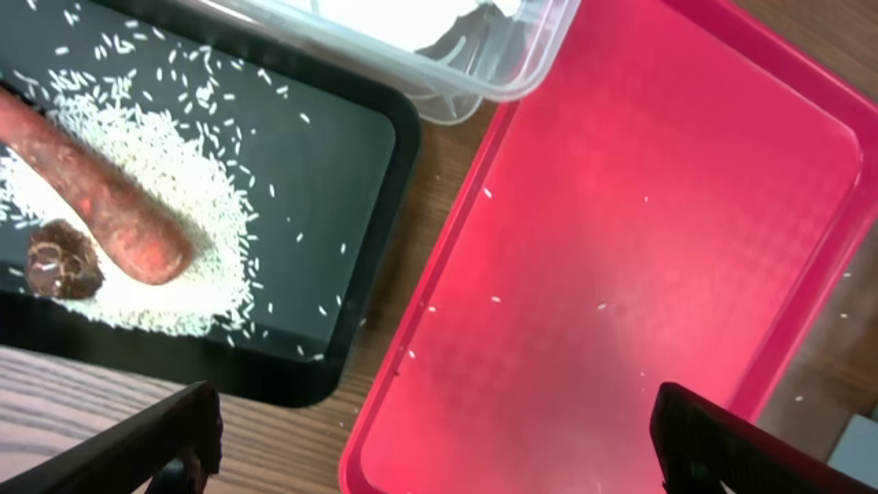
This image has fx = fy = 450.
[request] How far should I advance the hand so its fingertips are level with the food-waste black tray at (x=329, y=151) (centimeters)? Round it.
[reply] 19
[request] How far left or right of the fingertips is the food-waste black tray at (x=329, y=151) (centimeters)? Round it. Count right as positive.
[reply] -6
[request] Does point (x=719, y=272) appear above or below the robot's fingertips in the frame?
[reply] above
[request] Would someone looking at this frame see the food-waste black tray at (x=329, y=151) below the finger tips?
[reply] no
